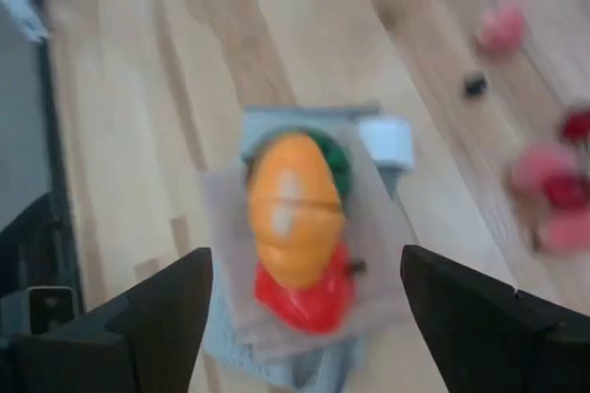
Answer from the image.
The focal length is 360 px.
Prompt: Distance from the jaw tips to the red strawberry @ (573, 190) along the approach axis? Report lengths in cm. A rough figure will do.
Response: Looks like 9 cm.

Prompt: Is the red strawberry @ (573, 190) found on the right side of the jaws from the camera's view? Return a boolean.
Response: true

